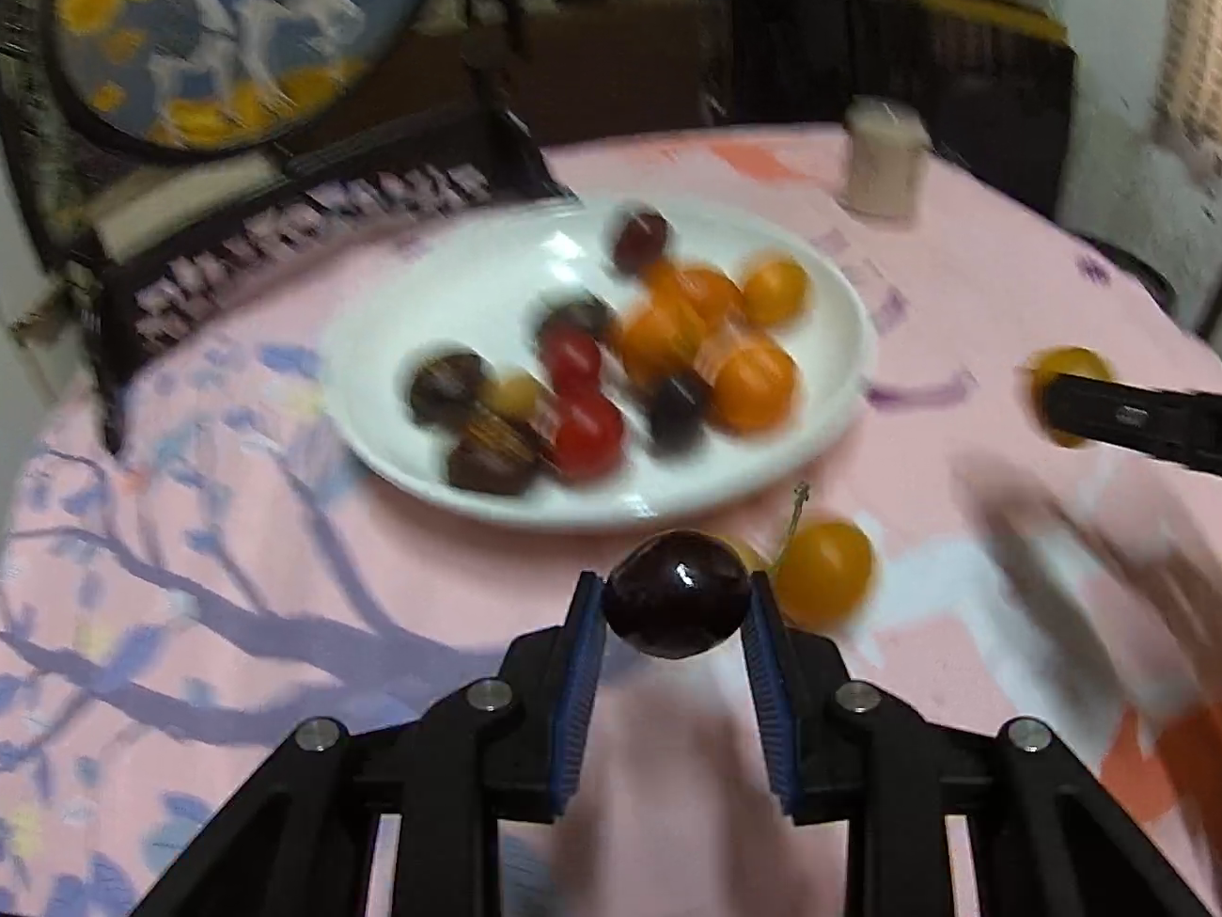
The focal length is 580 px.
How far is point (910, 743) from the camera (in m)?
0.063
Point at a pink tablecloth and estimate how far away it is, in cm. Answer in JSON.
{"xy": [998, 294], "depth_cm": 33.5}
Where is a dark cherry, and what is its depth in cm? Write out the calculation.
Pixel: (675, 592)
Opposite edges: (621, 638), (737, 553)
Size in pixels = √((737 - 621)² + (638 - 553)²) = 144 px
Physical size ≈ 2.9 cm
Distance = focal length · physical size / size in pixels = 580 · 2.9 / 144 = 11.7 cm
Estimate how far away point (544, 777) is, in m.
0.063
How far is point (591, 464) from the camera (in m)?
0.205
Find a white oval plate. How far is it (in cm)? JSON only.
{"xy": [820, 427], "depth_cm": 20.0}
